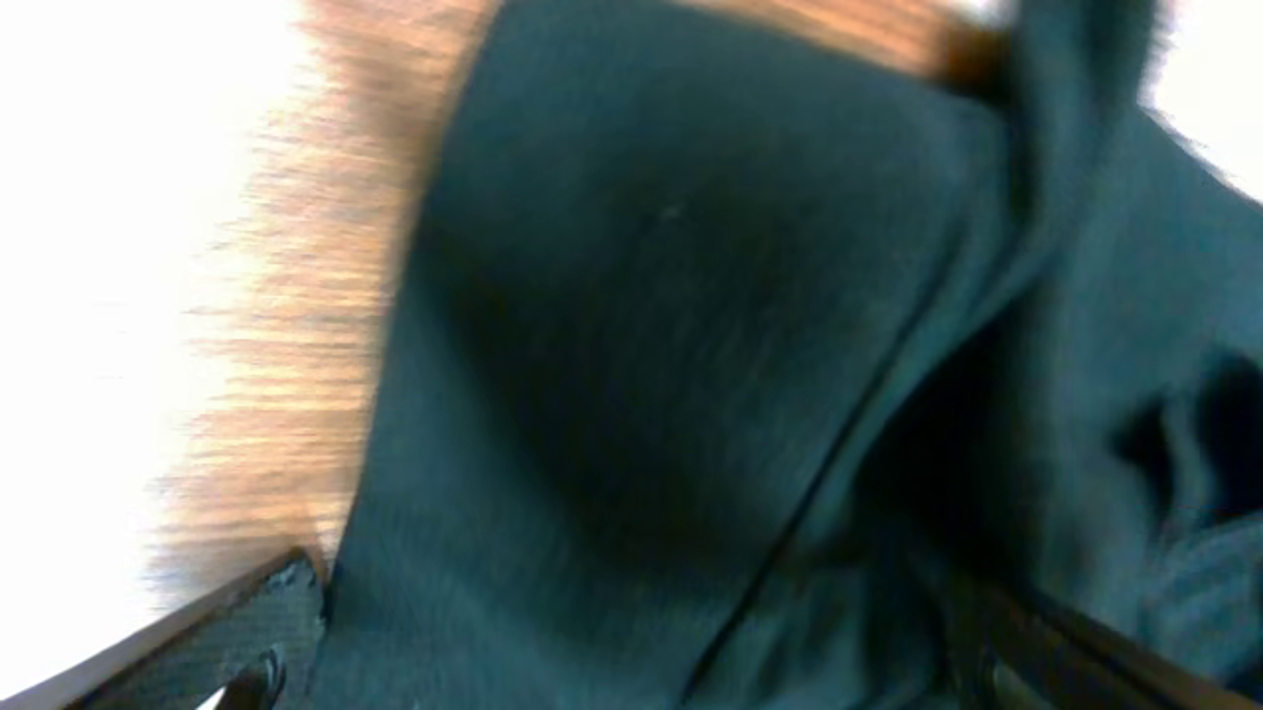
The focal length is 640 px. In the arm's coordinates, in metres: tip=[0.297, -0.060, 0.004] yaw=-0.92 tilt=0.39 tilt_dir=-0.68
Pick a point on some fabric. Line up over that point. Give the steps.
Fabric: pixel (825, 308)
Going straight down, the gripper lands at: (614, 562)
Error right in the image ≈ 0.034 m
Error up in the image ≈ 0.038 m
Image right, in the arm's axes = (cos(yaw), sin(yaw)) = (cos(-0.92), sin(-0.92)) = (0.606, -0.796)
Image up, in the arm's axes = (-sin(yaw), cos(yaw)) = (0.796, 0.606)
Move = error right × image right + error up × image up = 0.034 × (0.606, -0.796) + 0.038 × (0.796, 0.606) = (0.051, -0.004) m
Goal = tip + move = (0.297, -0.060) + (0.051, -0.004) = (0.348, -0.064) m
Length of the move = √(0.051² + (-0.004)²) = 0.051 m
Already lined up (within 0.02 m)? 0.051 ≥ 0.02, so no
